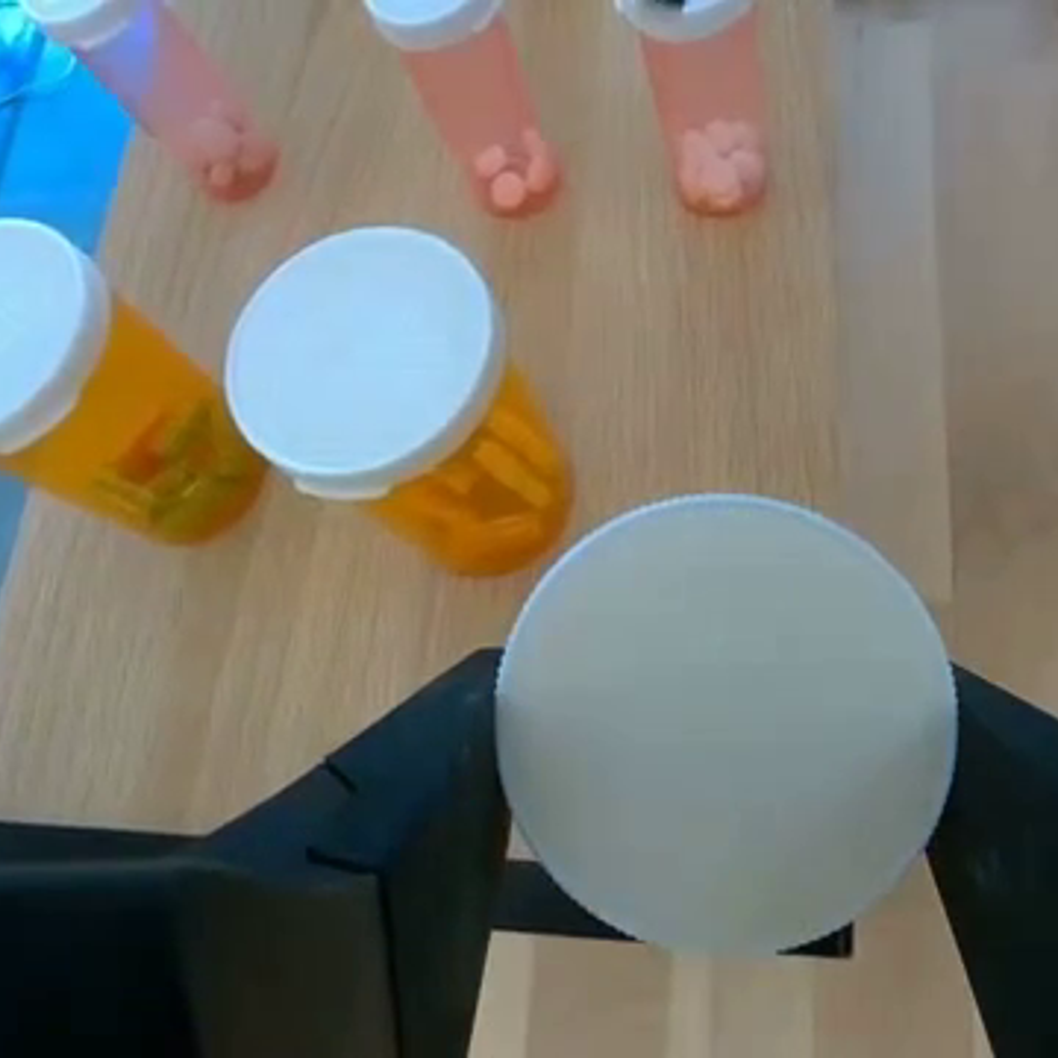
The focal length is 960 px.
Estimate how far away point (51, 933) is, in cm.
3.5
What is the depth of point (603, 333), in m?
0.231
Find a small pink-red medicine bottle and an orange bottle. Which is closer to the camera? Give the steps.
Small pink-red medicine bottle: pixel (462, 77), depth ≈ 20.9 cm
Orange bottle: pixel (19, 377), depth ≈ 16.8 cm
Comparison: 16.8 < 20.9
Closer to the camera: orange bottle
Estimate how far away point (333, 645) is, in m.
0.212
